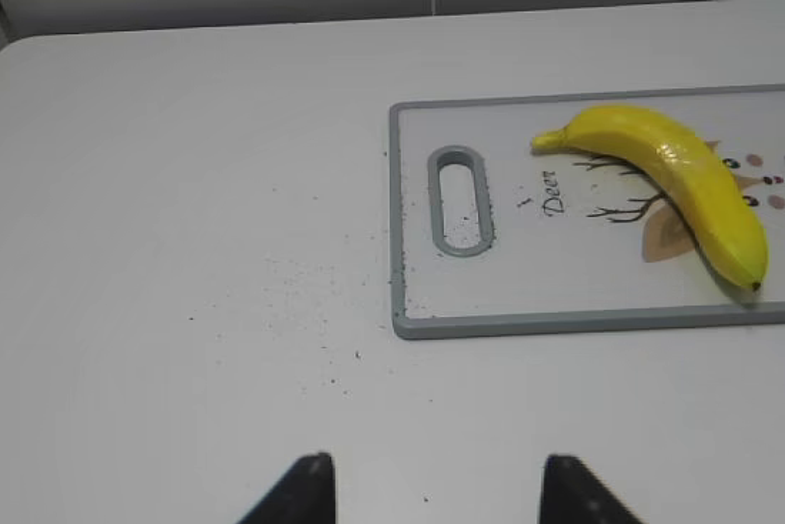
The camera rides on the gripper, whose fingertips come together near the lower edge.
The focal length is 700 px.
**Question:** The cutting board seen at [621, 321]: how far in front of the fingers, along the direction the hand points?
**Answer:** Still 28.3 cm.

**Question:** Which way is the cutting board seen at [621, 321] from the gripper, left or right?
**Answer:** Confirmed: right.

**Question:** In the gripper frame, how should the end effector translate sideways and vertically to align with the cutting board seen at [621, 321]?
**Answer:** The gripper should go 11.1 cm to the right and 7.1 cm down.

